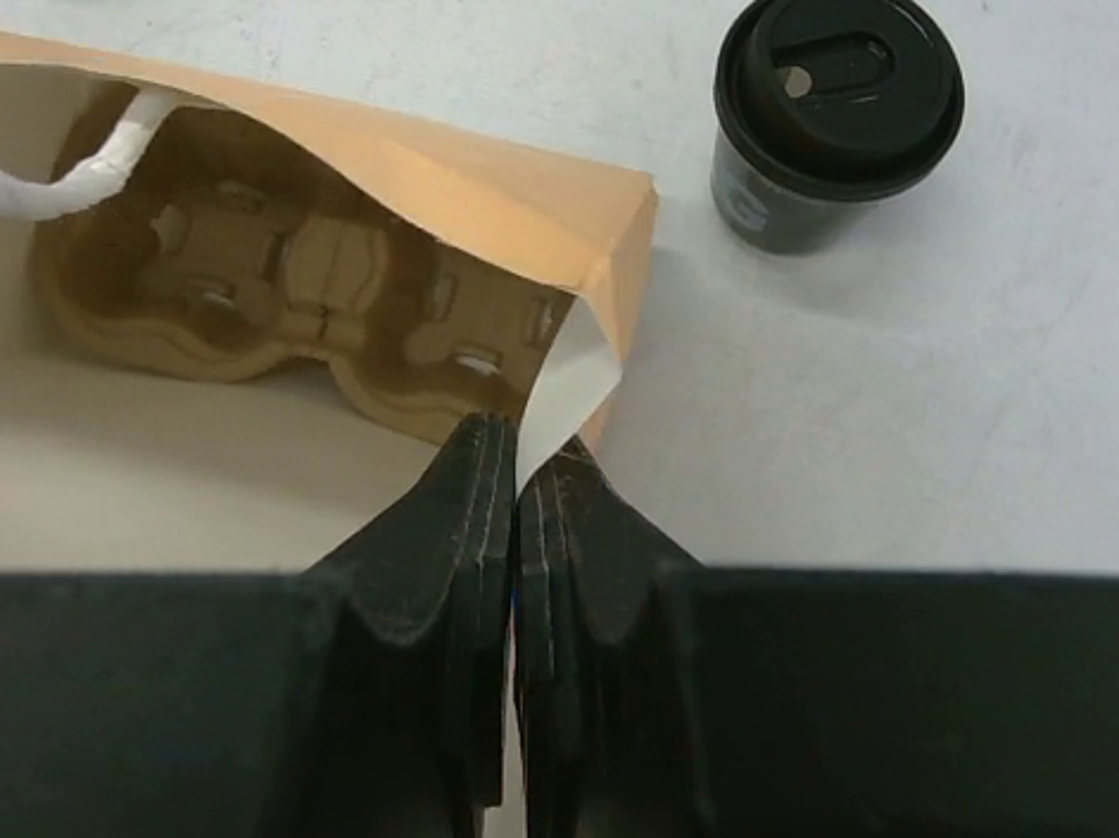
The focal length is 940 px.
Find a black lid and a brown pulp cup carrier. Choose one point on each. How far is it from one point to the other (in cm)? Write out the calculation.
Black lid: pixel (839, 84), depth ≈ 32.4 cm
Brown pulp cup carrier: pixel (236, 262), depth ≈ 33.6 cm
Gap across the image ≈ 22.2 cm
Depth gap = 33.6 − 32.4 = 1.2 cm
Distance = √(gap across the image² + depth gap²) = √(22.2² + 1.2²) = 22.2 cm
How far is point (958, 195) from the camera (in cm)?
42.2
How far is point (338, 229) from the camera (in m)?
0.335
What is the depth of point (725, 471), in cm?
37.7
